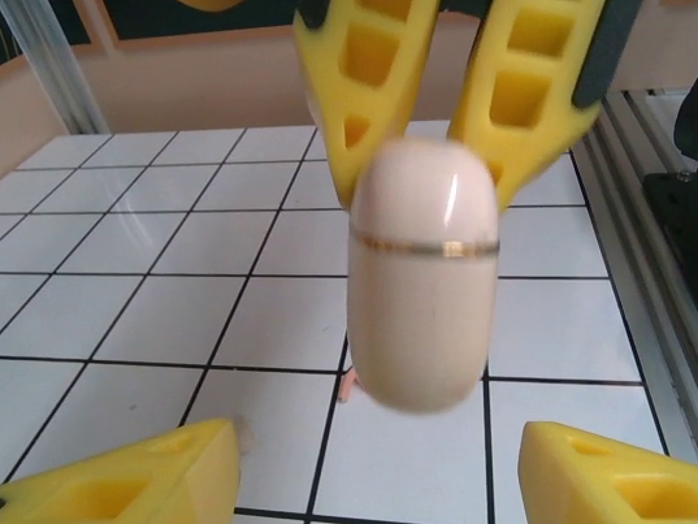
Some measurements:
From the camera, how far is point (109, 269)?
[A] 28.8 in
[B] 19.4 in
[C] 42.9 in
B

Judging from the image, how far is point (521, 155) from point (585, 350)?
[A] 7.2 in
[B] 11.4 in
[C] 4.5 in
B

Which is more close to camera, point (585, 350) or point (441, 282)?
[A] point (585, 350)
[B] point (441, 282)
B

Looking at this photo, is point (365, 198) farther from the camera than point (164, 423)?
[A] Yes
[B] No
B

